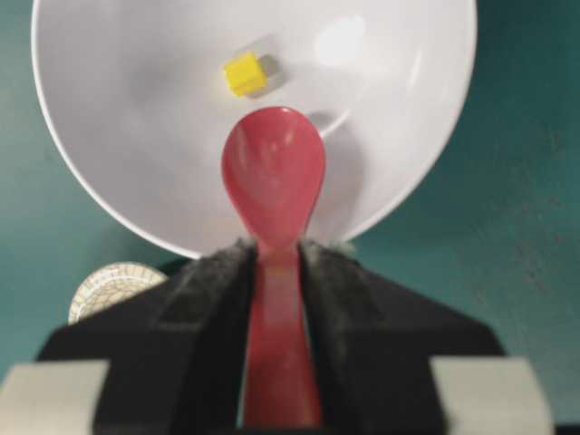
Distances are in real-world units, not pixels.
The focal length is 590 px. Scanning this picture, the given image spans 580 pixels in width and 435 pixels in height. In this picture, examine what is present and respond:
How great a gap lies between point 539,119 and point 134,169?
159 millimetres

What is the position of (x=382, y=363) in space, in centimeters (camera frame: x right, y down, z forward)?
(1.3, 1.8, 7.8)

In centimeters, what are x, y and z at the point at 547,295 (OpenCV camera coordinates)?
(10.9, 2.9, 24.5)

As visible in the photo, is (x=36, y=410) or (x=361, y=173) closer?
(x=36, y=410)

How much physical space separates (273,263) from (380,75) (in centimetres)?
10.2

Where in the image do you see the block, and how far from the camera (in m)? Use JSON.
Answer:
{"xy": [244, 73], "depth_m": 0.227}

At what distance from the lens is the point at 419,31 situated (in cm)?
20.8

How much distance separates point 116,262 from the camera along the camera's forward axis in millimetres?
279

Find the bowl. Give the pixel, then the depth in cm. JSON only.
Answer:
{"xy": [119, 108], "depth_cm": 22.3}

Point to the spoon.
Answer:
[273,177]

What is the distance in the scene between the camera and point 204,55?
23.9 centimetres

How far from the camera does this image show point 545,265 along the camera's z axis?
9.58 inches

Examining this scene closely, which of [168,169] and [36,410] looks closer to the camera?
[36,410]

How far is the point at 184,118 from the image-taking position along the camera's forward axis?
23.9 centimetres

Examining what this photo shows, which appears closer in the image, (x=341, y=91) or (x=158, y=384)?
(x=158, y=384)

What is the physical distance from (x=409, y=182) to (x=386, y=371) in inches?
5.06

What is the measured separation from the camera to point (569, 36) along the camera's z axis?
0.226 meters

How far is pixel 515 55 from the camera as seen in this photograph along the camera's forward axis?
23.1 centimetres

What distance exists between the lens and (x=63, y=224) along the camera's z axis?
0.282 meters

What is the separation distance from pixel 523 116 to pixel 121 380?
20.8 cm
